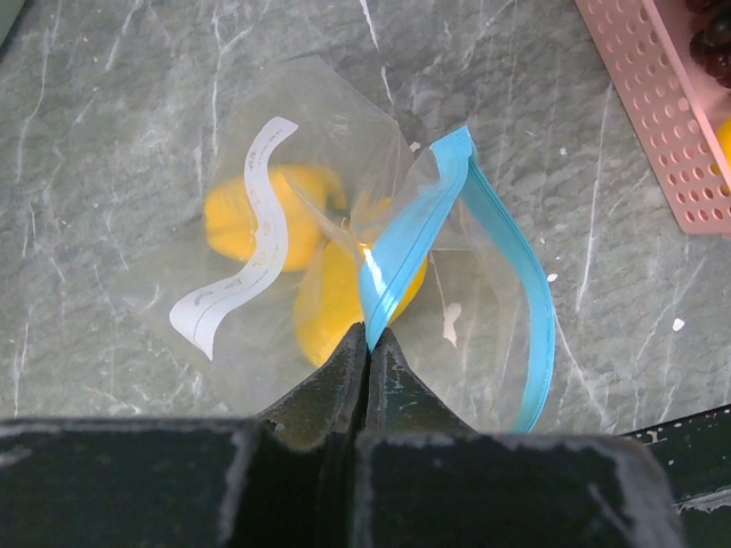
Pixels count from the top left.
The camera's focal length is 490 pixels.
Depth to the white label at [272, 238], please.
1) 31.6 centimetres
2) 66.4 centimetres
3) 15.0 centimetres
1
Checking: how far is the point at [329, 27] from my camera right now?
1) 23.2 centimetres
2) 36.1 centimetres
2
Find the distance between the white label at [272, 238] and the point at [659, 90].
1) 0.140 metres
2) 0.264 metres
2
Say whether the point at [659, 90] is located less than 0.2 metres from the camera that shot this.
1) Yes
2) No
2
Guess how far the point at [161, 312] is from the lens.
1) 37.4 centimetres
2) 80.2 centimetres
1
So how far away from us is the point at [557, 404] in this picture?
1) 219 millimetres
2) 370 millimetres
2
